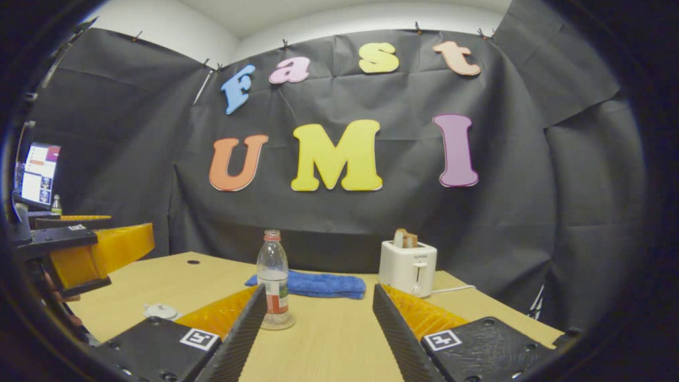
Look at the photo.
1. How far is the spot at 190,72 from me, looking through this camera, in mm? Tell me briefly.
1170mm, roughly.
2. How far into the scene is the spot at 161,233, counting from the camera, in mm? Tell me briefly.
914mm.
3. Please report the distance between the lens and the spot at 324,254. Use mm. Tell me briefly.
808mm.
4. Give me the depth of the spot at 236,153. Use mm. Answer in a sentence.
It's roughly 1020mm from the lens.
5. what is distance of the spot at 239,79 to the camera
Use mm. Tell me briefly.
Somewhere near 1197mm.
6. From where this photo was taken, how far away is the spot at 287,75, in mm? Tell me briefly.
About 1081mm from the camera.
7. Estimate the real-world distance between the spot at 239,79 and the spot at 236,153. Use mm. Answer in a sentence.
I get 707mm.
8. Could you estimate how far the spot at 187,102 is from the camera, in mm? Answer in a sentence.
It's about 1164mm away.
